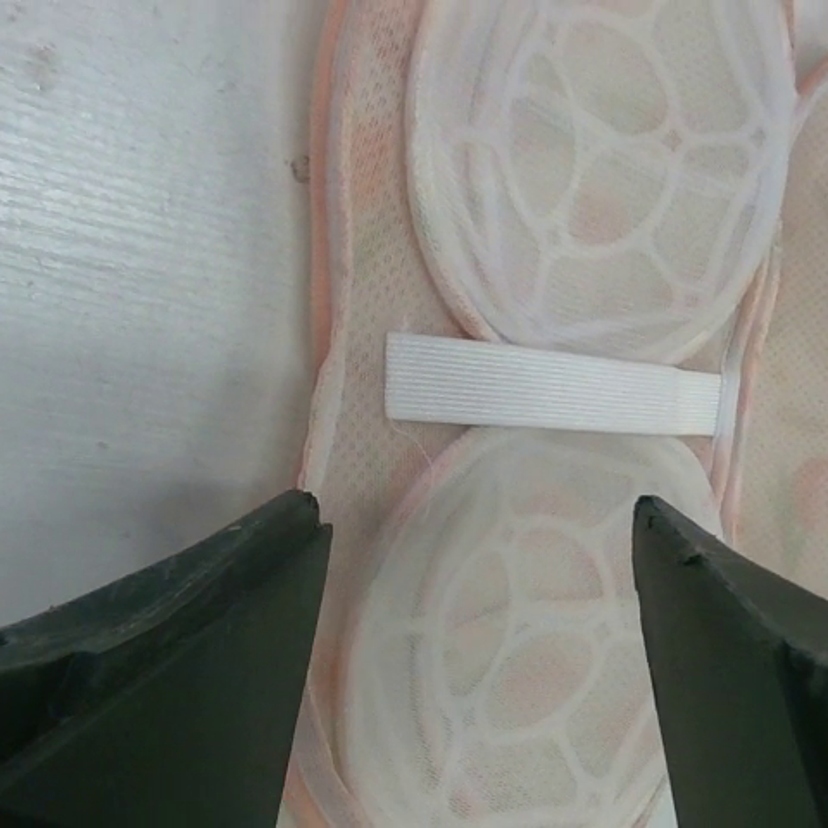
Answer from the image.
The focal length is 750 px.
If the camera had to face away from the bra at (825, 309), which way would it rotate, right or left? left
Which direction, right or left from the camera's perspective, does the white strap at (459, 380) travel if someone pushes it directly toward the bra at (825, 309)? right
